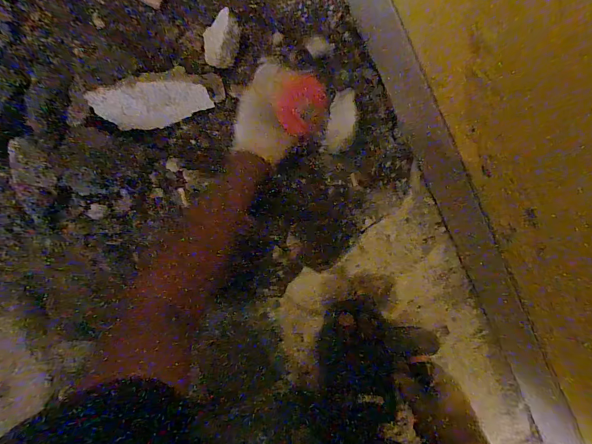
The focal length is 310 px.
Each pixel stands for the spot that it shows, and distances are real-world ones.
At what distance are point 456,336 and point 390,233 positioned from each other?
208 millimetres

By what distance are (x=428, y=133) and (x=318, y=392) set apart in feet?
1.463

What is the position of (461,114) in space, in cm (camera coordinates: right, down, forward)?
(25.9, -16.9, 48.3)

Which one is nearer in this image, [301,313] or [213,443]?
[213,443]

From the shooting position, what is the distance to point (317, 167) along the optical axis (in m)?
0.535

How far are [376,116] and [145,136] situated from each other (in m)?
0.378

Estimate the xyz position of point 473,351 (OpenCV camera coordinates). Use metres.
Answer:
(0.299, 0.217, 0.525)

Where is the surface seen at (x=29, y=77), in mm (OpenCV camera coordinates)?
(-399, -217, 476)

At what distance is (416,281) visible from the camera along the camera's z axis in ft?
1.762

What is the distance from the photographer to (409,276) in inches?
21.03

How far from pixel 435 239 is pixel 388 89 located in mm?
264

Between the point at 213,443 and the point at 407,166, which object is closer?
the point at 213,443

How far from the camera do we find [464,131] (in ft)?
1.598

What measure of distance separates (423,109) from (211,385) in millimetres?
537

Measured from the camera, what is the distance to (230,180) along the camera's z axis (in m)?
0.527

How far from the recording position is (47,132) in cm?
47.8

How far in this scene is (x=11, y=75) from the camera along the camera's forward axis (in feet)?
1.517

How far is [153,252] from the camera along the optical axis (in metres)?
0.526

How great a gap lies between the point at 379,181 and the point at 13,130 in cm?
55.4

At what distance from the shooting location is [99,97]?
0.437m

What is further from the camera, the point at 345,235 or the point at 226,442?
the point at 345,235
